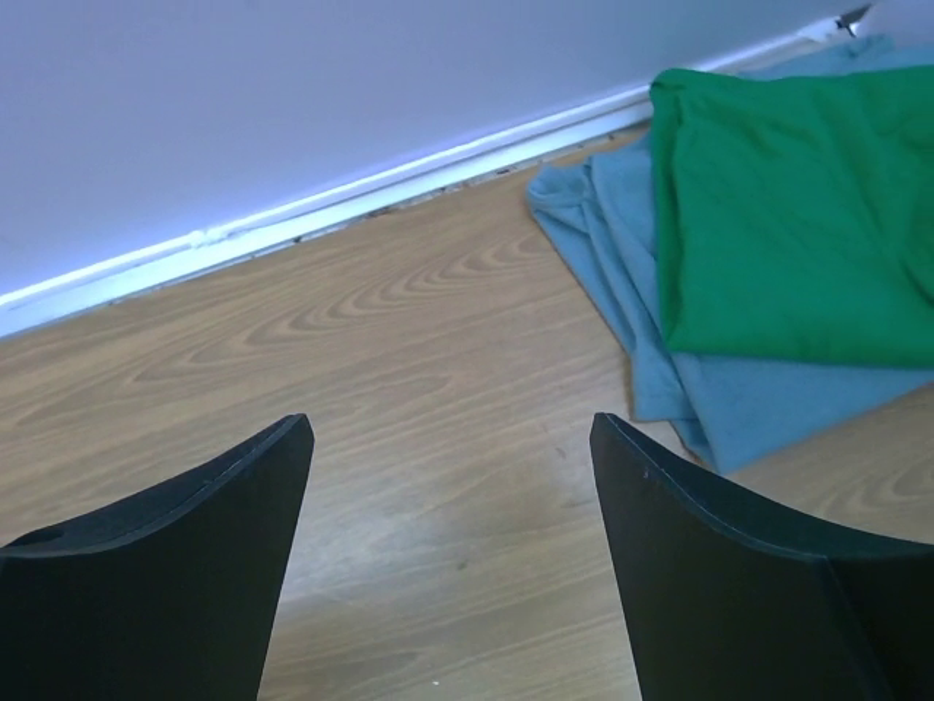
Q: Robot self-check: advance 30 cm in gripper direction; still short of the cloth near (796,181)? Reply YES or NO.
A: NO
